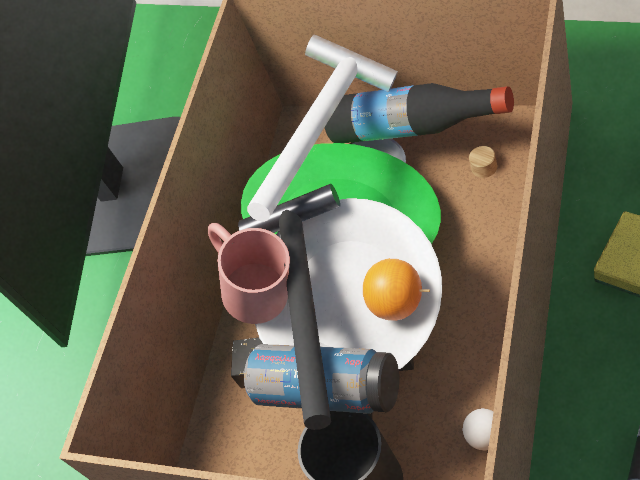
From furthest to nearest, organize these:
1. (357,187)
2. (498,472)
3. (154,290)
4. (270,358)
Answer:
1. (357,187)
2. (154,290)
3. (270,358)
4. (498,472)

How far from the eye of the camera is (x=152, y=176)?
136.1cm

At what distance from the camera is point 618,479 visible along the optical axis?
0.984 metres

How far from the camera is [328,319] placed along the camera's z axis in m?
1.046

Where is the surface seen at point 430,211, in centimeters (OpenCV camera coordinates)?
(13.0, -3.4, 116.0)

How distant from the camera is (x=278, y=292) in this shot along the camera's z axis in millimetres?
991

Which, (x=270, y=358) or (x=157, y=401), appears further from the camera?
(x=157, y=401)

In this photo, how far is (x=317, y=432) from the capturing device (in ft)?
3.294

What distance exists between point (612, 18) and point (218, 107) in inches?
22.26

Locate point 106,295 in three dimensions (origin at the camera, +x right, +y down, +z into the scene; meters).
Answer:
(-0.279, 0.073, 1.285)

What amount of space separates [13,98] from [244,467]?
489mm

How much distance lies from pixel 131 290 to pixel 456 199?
0.426m

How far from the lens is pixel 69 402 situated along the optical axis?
121.2 centimetres

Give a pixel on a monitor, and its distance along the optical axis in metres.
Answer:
[68, 152], 1.216 metres

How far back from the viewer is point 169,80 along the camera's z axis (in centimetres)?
146.8

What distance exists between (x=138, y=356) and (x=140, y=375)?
21 millimetres

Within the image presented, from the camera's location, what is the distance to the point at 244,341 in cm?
114.3

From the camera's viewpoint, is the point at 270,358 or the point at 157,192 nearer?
the point at 270,358
